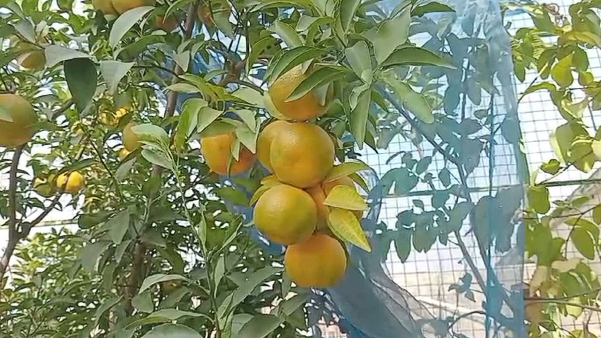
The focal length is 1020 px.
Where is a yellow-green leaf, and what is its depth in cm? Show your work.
Location: (345, 170)
Edges: (324, 179), (368, 165)
Span in the image = √((368 − 324)² + (179 − 165)²) = 46 px
Real span ≈ 4.8 cm
Depth = focal length × real span / span in the image = 1020 × 4.8 / 46 = 106.4 cm
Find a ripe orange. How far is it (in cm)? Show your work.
Location: (301, 154)
Edges: (278, 179), (324, 131)
Span in the image = √((324 − 278)² + (179 − 131)²) = 66 px
Real span ≈ 6.9 cm
Depth = focal length × real span / span in the image = 1020 × 6.9 / 66 = 106.6 cm
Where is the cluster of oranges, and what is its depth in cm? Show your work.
Location: (292, 183)
Edges: (269, 87), (318, 286)
Span in the image = √((318 − 269)² + (286 − 87)²) = 205 px
Real span ≈ 21.5 cm
Depth = focal length × real span / span in the image = 1020 × 21.5 / 205 = 107.0 cm
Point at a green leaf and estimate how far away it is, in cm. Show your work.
Location: (165, 317)
Edges: (125, 327), (209, 317)
Span in the image = √((209 − 125)² + (327 − 317)²) = 85 px
Real span ≈ 9.0 cm
Depth = focal length × real span / span in the image = 1020 × 9.0 / 85 = 108.0 cm
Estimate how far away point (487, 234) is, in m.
1.095
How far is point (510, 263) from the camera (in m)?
1.099
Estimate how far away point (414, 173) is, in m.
1.149
